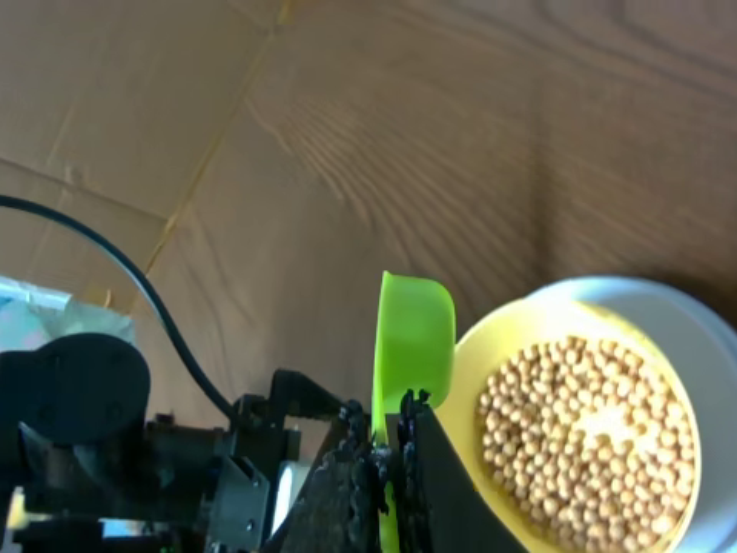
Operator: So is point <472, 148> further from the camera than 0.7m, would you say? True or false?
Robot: False.
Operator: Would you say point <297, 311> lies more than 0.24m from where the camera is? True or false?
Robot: True.
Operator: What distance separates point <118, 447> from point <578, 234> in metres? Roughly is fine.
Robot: Roughly 0.29m.
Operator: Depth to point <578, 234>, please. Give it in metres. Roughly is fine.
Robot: Roughly 0.31m.
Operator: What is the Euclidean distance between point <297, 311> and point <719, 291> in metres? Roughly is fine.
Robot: Roughly 0.38m.
